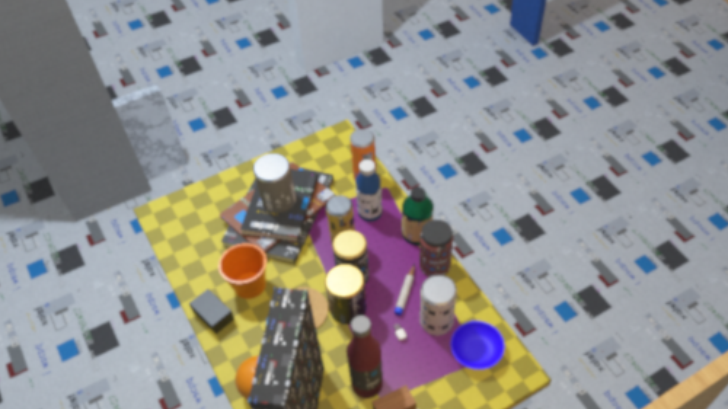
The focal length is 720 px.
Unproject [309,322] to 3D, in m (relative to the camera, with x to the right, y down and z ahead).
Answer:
(-0.088, 0.191, 1.168)

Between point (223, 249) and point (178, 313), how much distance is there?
3.313ft

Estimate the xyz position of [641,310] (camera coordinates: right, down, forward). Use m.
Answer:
(0.944, 0.362, 2.372)

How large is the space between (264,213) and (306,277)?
168 millimetres

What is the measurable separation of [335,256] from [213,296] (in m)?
0.255

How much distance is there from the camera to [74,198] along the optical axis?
2638mm

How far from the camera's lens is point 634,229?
8.471 ft

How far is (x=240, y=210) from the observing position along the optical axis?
1.572 m

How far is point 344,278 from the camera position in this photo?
1.353m

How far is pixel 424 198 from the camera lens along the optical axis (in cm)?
143.6

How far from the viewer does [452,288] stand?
4.308ft

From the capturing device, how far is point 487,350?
4.466 feet

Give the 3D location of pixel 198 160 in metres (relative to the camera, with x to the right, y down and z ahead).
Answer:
(-0.640, -0.168, 2.881)

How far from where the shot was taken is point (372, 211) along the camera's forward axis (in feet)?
5.055

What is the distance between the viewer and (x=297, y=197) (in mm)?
1564
